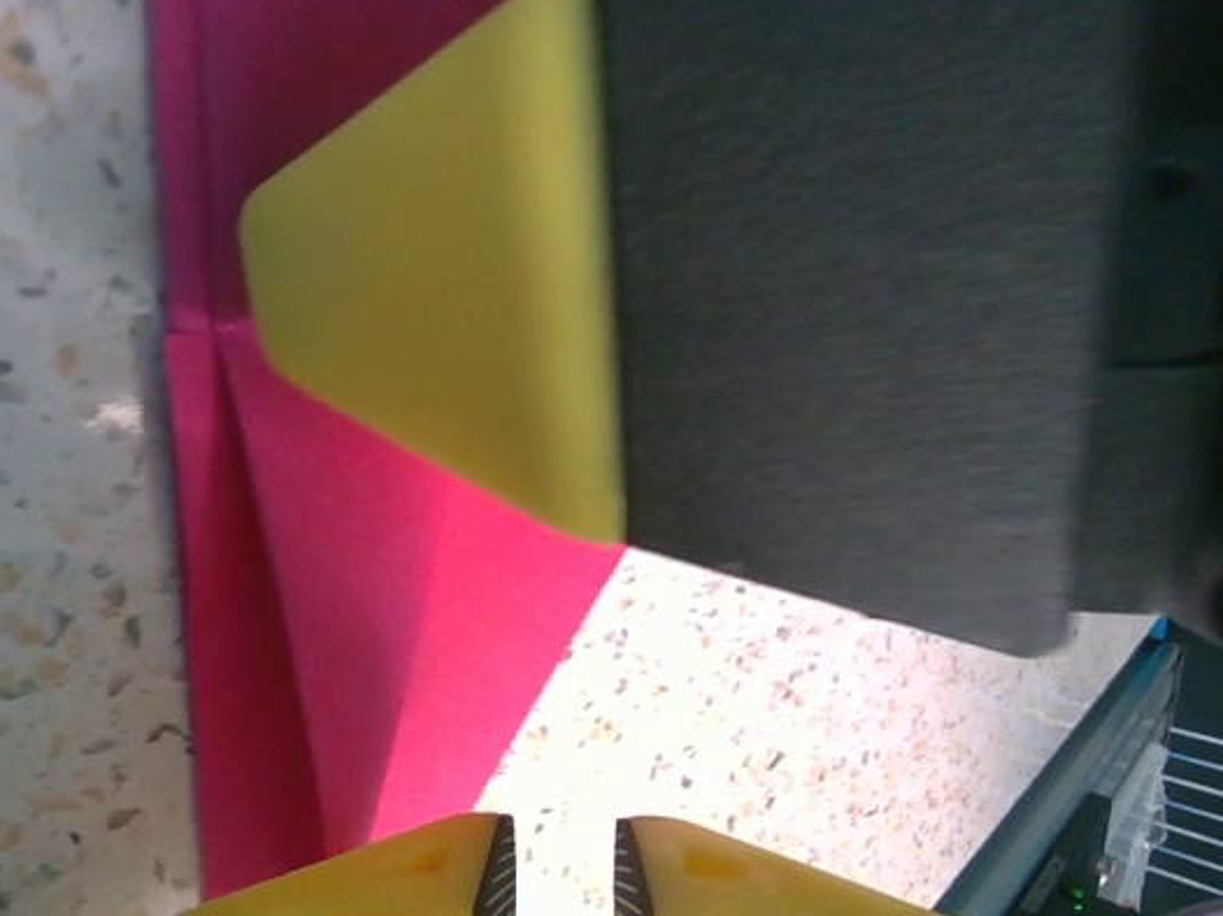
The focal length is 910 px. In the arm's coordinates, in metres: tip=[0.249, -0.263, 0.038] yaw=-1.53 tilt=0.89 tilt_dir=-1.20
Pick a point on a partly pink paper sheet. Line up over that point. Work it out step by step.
Partly pink paper sheet: at (384, 617)
Going straight down, the gripper lands at: (391, 768)
Error right in the image ≈ 0.000 m
Error up in the image ≈ 0.020 m
Image right, in the arm's axes = (cos(yaw), sin(yaw)) = (cos(-1.53), sin(-1.53)) = (0.041, -0.999)
Image up, in the arm's axes = (-sin(yaw), cos(yaw)) = (0.999, 0.041)
Move = error right * image right + error up * image up = 0.000 * (0.041, -0.999) + 0.020 * (0.999, 0.041) = (0.020, 0.001) m
Goal = tip + move = (0.249, -0.263) + (0.020, 0.001) = (0.269, -0.262) m
Distance to move = sqrt(0.020^2 + 0.001^2) = 0.02002 m
Lined up before the move (within 0.02 m)? 0.02002 >= 0.02, so no
